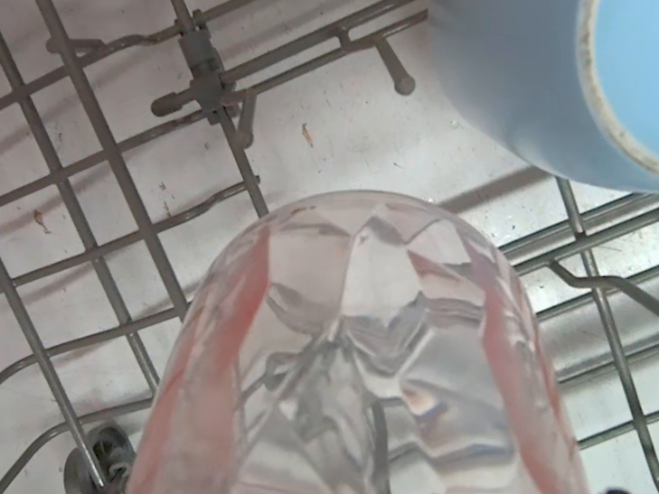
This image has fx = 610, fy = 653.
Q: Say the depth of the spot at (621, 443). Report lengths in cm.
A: 27.8 centimetres.
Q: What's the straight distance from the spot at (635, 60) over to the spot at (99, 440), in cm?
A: 25.2 centimetres.
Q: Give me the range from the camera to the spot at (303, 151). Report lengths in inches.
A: 9.9 inches.
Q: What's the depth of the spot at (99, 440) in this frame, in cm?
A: 27.5 centimetres.
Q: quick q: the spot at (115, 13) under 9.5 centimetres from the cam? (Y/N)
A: N.
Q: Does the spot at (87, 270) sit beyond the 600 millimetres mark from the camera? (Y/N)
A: N.
